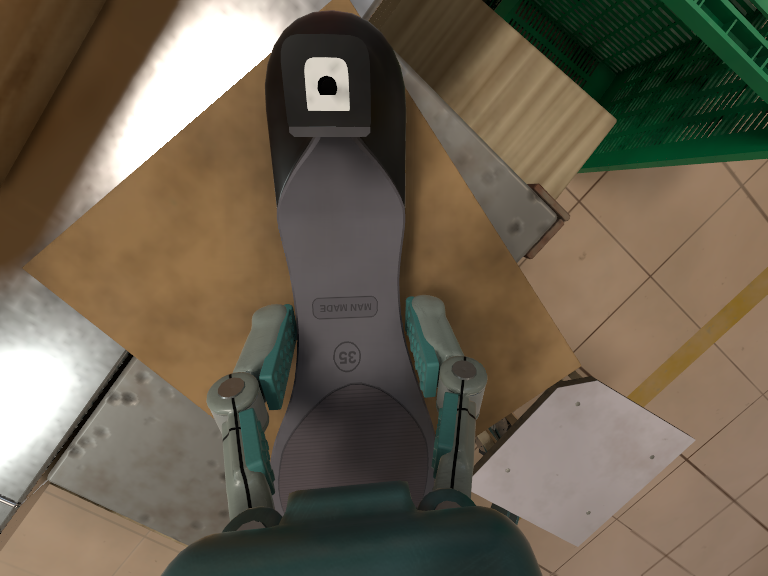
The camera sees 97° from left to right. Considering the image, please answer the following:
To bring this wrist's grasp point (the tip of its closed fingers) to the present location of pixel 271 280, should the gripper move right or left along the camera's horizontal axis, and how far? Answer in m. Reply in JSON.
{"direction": "left", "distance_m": 0.036}

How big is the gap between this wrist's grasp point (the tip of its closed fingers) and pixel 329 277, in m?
0.021

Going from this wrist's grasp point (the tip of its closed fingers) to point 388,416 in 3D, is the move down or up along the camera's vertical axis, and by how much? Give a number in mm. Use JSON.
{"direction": "down", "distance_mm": 29}

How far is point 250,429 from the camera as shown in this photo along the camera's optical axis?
80 mm

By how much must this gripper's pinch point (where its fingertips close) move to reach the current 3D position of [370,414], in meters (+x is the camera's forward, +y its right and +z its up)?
(-0.001, 0.007, -0.028)

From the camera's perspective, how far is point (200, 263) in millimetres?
138

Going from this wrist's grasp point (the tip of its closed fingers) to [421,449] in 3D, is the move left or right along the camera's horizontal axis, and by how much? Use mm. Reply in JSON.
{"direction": "right", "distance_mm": 25}

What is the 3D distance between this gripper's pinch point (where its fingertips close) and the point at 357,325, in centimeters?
0.3

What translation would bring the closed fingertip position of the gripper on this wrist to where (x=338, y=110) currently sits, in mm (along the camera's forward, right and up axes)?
(-51, 2, 51)

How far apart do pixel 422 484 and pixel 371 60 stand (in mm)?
143

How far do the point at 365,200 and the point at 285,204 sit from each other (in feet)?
0.088

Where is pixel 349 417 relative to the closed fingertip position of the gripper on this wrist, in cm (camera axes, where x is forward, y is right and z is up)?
(-0.2, -0.1, -2.9)

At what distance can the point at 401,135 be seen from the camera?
0.361 feet

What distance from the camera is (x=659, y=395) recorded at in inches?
43.76

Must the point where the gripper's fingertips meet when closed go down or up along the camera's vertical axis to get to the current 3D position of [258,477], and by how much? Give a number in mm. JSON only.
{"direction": "down", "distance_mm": 26}

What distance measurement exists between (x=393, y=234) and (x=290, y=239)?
0.036 meters

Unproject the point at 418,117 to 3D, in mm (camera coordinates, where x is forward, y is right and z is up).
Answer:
(130, 13, 65)

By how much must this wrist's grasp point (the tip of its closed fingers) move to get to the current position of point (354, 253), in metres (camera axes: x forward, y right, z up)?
(0.001, 0.001, 0.028)

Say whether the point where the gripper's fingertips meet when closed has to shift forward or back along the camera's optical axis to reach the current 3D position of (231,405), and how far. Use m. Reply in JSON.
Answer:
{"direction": "back", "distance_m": 0.034}

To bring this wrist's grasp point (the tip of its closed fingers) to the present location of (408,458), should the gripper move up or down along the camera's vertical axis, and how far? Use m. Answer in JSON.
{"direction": "down", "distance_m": 0.046}
